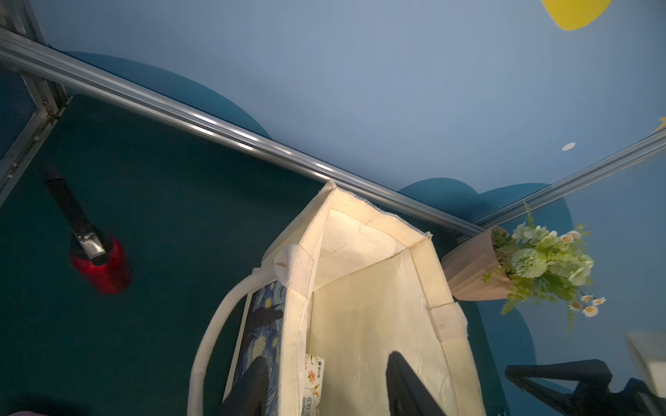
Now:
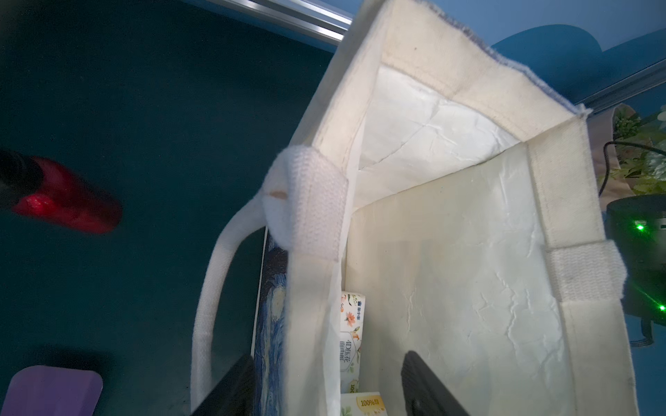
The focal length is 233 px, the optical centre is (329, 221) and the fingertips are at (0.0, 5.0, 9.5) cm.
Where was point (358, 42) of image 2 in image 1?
[321, 202]
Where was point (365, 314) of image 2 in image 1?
[324, 375]
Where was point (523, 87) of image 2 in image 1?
[398, 223]
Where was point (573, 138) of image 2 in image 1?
[428, 247]
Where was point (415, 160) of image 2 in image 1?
[354, 253]
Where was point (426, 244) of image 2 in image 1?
[367, 310]
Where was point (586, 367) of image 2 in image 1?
[460, 387]
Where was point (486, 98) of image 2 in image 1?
[383, 225]
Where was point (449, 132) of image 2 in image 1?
[369, 239]
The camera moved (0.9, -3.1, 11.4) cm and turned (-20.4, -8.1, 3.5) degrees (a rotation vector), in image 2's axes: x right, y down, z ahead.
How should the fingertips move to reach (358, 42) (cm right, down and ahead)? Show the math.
Same point in image 1: (321, 202)
Lens distortion: small, but non-square pixels can throw off triangulation
Depth: about 9.5 cm
Right of the camera: about 1.2 cm
Down from the camera: about -6.9 cm
From the fingertips = (right, down, depth) - fingertips = (1.2, -6.9, 9.5) - (0.0, 5.0, 9.5) = (1.2, -11.9, 0.0) cm
Would the fingertips close on that exact spot? no
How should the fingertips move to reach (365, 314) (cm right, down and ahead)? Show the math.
Same point in image 1: (324, 375)
Lens distortion: small, but non-square pixels can throw off triangulation
Depth: about 33.2 cm
Right of the camera: about 5.2 cm
Down from the camera: about 12.3 cm
From the fingertips = (right, down, depth) - fingertips = (5.2, 12.3, 33.2) - (0.0, 5.0, 9.5) = (5.2, 7.3, 23.7) cm
Would the fingertips close on that exact spot? no
